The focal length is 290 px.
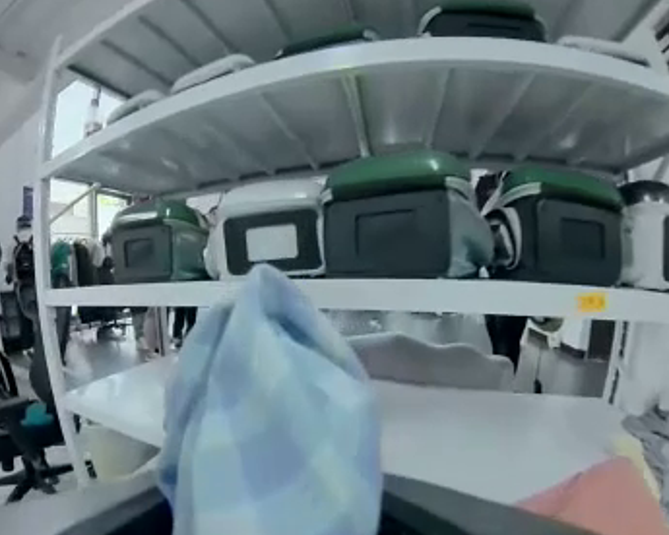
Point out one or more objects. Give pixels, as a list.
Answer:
- cloth (272, 437)

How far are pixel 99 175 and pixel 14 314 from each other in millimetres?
2907

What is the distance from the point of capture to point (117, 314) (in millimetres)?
3542

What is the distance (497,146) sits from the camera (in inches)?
35.09

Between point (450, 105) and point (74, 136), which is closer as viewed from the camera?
point (450, 105)

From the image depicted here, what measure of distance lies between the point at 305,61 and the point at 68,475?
1869 mm

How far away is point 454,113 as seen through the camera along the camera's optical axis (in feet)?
2.339

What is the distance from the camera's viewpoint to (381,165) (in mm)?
564

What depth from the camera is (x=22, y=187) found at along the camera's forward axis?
100.79 inches

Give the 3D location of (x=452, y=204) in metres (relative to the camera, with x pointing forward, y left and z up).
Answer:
(0.515, -0.205, 0.112)

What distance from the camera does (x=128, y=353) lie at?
2526mm

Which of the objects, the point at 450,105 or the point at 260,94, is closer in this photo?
the point at 260,94

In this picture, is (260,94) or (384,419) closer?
(260,94)

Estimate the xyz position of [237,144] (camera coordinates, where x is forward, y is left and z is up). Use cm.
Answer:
(83.3, 27.4, 37.6)

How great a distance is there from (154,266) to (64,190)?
4.582 metres

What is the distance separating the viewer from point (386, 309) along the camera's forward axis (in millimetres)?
476

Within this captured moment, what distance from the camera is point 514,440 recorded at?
643 millimetres

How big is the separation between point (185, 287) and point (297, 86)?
0.484 metres
